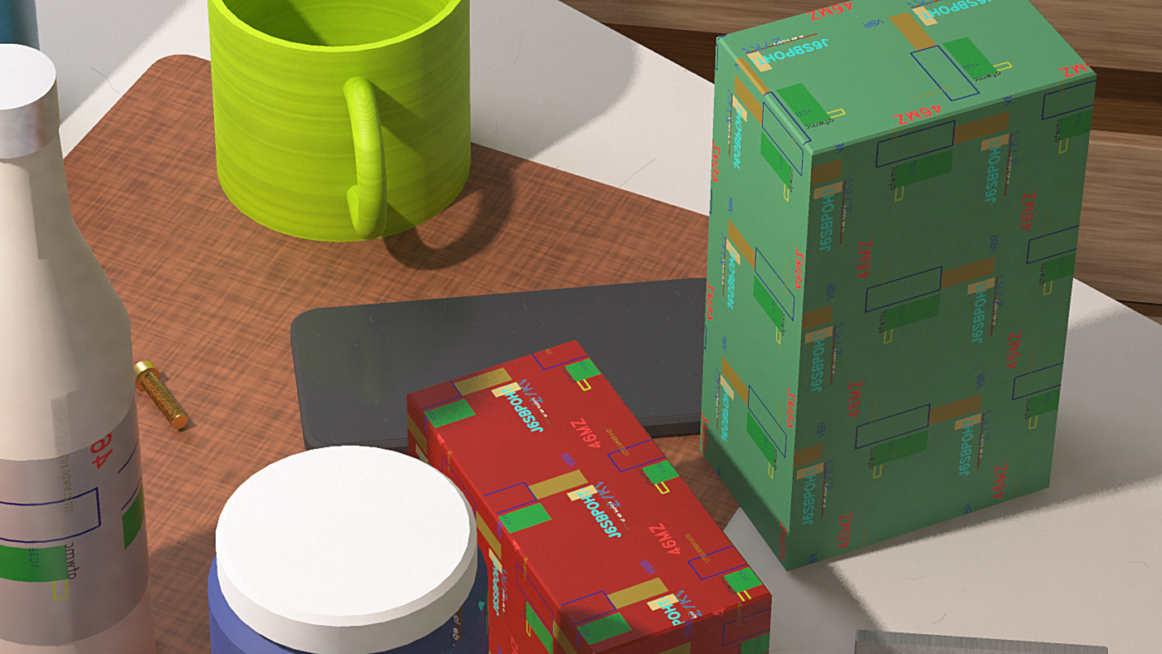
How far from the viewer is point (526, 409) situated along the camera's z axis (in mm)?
1291

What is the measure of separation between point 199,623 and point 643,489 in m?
0.155

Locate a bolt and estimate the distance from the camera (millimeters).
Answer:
[158,393], 1389 millimeters

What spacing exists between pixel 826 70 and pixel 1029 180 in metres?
0.073

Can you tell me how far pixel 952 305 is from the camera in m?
1.293

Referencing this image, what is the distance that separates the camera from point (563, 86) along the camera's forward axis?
5.021 feet

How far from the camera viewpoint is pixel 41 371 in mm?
1187

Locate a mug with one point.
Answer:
(341, 112)

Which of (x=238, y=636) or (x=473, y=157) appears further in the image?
(x=473, y=157)

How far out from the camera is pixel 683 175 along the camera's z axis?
1492mm

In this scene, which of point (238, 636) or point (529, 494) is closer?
point (238, 636)

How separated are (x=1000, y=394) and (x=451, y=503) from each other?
0.820 feet

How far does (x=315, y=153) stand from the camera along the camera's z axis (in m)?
1.436

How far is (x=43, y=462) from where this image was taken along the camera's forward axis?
1205 mm

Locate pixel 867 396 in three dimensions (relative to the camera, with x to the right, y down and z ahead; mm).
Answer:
(89, 22, 1302)

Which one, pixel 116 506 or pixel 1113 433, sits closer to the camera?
pixel 116 506

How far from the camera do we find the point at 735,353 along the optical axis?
1.326 meters

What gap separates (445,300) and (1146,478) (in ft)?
0.803

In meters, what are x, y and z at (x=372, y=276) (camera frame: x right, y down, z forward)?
(-0.072, -0.017, 1.447)
